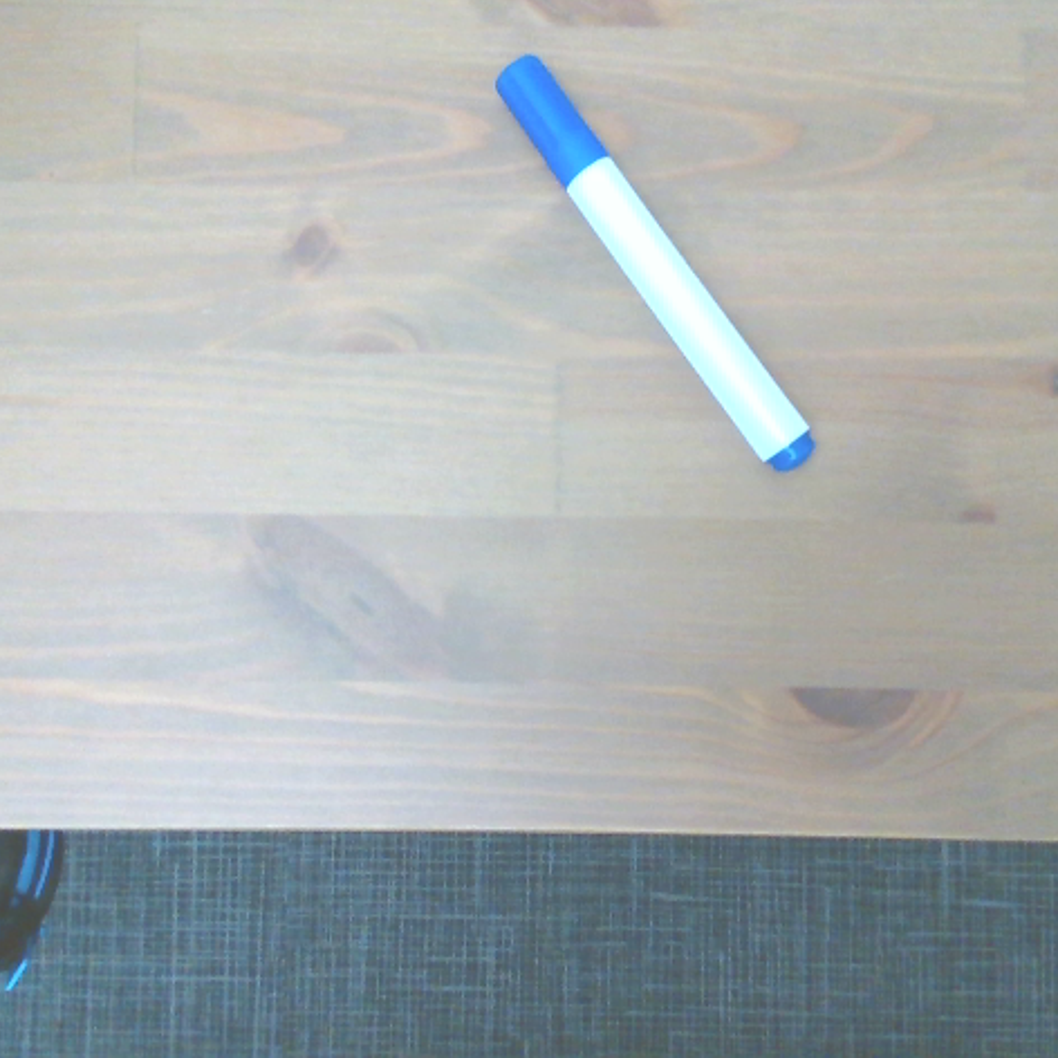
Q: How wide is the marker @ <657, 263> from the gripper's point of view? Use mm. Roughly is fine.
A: 15 mm.
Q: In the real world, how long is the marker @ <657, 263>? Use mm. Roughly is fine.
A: 132 mm.
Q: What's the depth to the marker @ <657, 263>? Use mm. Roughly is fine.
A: 362 mm.
